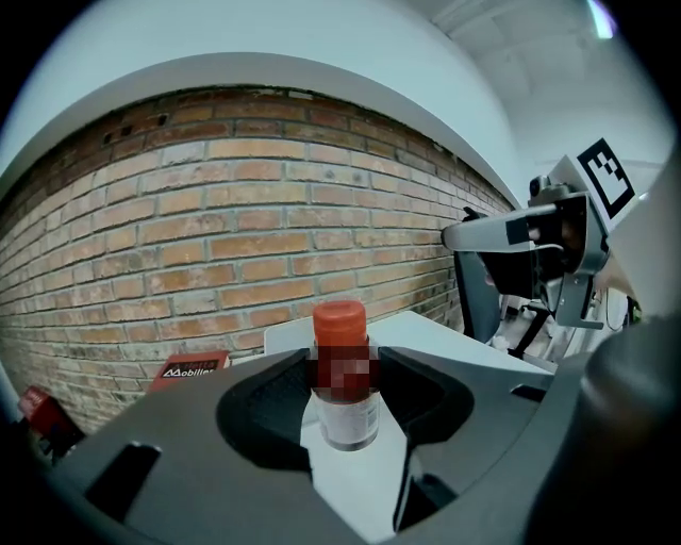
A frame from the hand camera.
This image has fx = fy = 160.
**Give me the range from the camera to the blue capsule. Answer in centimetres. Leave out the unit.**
No blue capsule in view.

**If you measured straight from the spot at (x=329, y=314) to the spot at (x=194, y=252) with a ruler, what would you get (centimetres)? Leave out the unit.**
37.0

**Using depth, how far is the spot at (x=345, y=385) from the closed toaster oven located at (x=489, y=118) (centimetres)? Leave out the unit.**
Not visible.

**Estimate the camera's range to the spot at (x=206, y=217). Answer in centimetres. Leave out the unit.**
27.2

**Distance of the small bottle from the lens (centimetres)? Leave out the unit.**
7.7

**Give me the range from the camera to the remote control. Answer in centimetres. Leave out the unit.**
Remote control not found.

